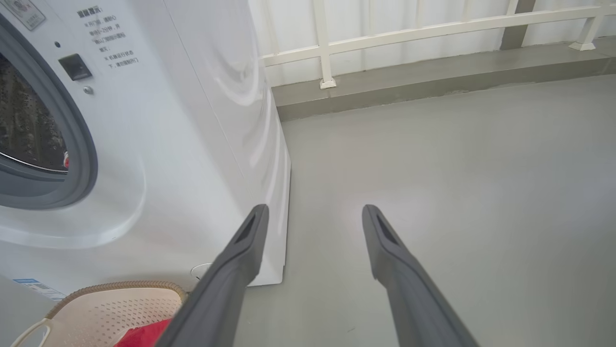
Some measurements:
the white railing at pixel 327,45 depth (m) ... 1.043
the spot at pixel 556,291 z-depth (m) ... 0.424
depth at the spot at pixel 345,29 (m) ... 1.060
